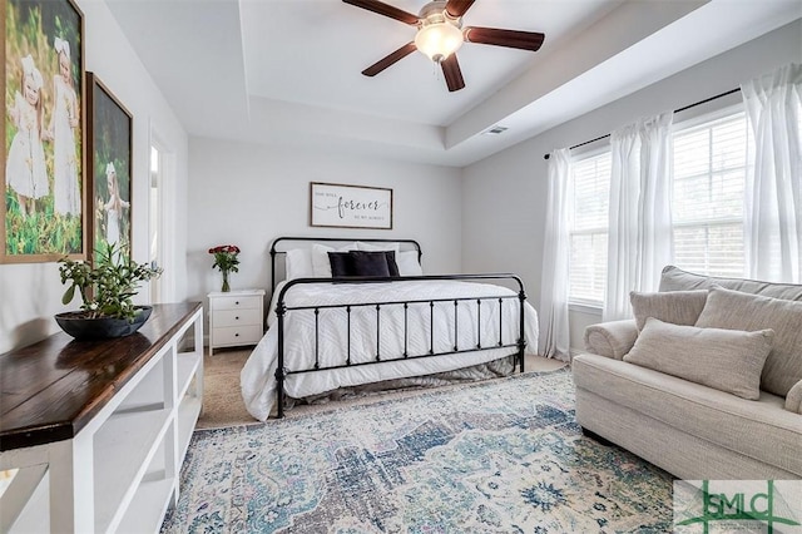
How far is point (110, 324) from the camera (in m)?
1.156
